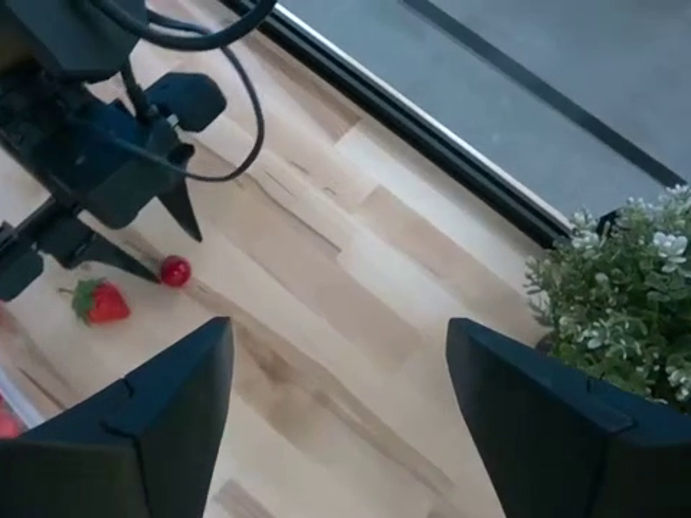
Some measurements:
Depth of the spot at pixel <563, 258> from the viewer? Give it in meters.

0.299

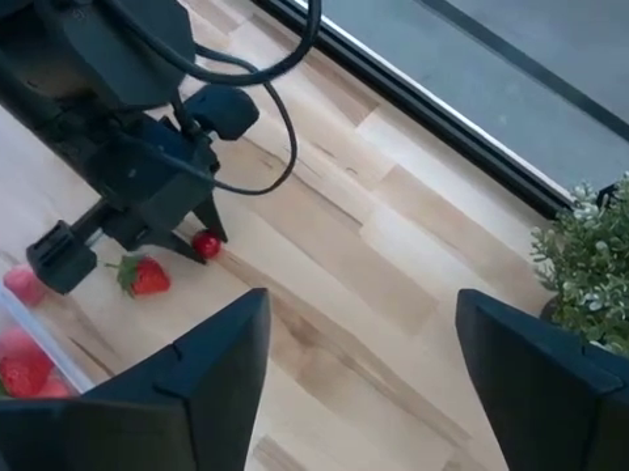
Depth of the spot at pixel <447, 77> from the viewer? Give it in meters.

1.592

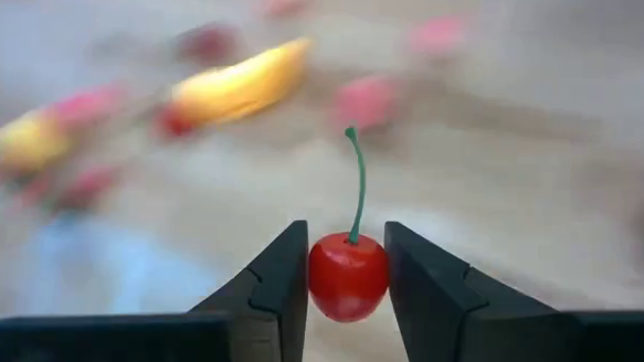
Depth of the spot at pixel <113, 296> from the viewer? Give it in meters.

0.347

